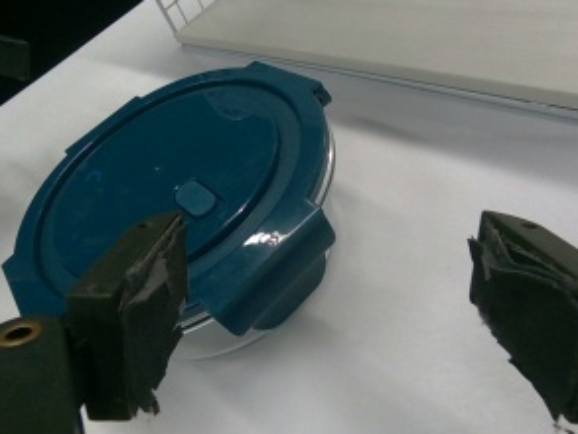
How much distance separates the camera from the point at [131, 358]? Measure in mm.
70
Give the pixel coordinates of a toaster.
no toaster in this image
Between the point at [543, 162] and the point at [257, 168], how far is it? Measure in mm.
143
